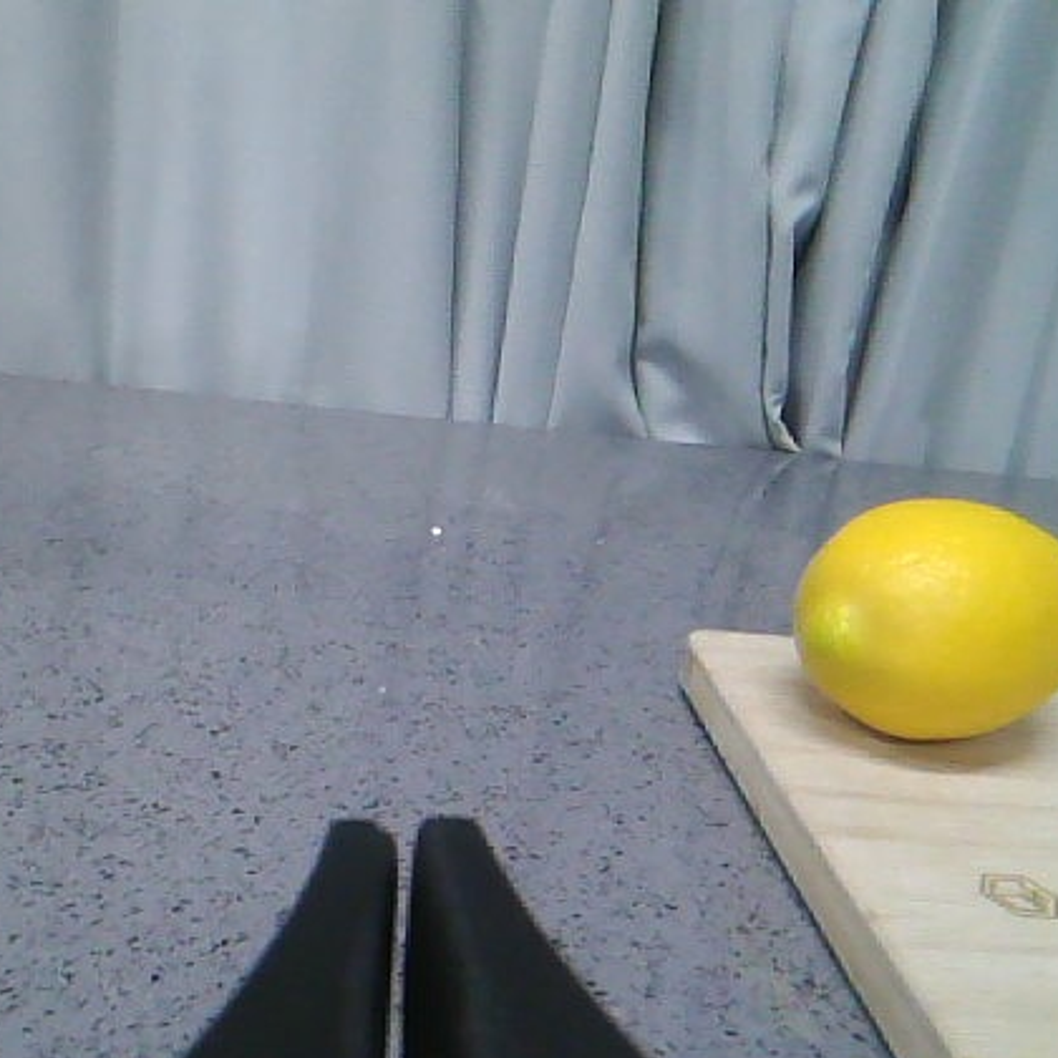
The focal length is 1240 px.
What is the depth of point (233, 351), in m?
0.699
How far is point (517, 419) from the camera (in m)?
0.712
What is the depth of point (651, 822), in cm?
32.2
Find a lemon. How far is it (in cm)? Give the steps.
Pixel: (940, 618)
Opposite edges: (942, 500), (942, 739)
Apparent span = 739 − 500 = 239 px
Real span ≈ 6.4 cm
Depth = focal length × real span / apparent span = 1240 × 6.4 / 239 = 33.2 cm
